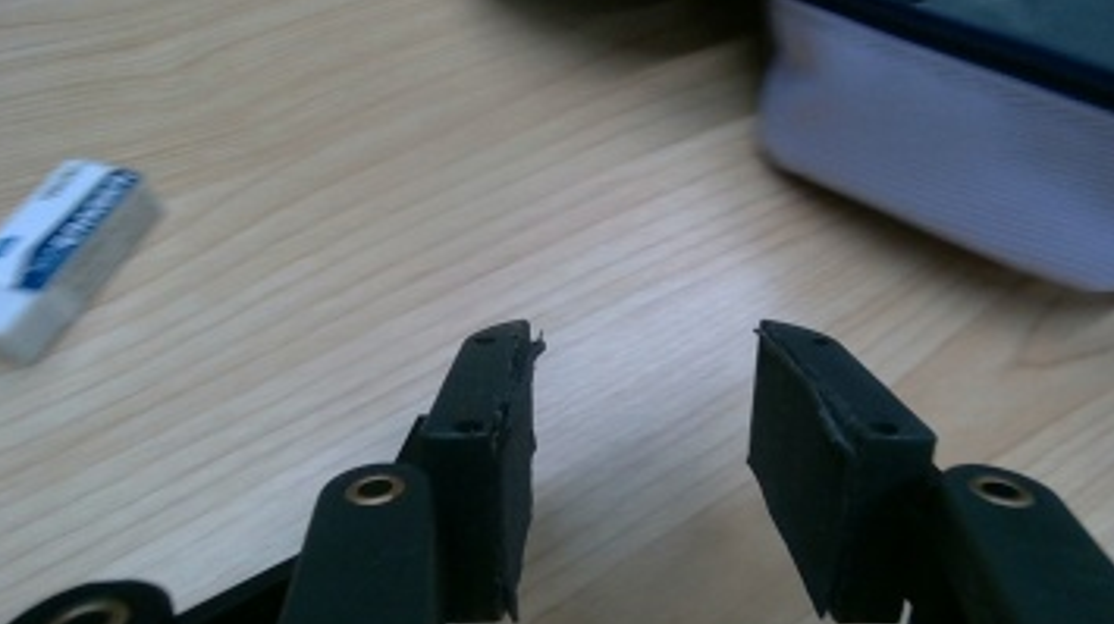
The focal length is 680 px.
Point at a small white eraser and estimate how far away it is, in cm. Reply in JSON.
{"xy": [26, 283], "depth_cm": 12.5}
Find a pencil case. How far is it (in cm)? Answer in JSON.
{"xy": [1005, 95], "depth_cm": 12.2}
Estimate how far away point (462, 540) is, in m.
0.074
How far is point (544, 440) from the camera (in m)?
0.124
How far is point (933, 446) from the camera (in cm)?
6.8
